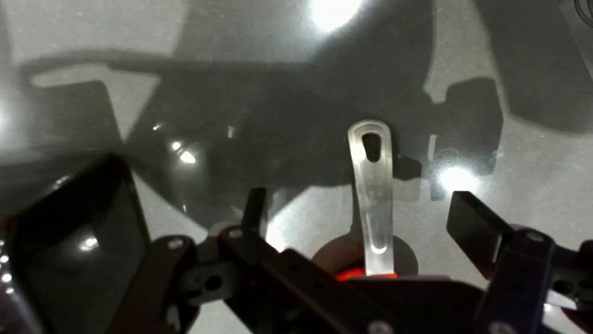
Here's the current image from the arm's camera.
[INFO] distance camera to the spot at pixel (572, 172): 7.2 inches
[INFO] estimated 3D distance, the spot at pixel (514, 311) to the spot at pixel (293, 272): 2.0 inches
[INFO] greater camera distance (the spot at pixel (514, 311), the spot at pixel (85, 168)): the spot at pixel (85, 168)
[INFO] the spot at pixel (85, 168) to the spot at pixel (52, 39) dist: 2.3 inches
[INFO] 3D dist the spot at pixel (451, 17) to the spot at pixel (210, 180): 5.2 inches
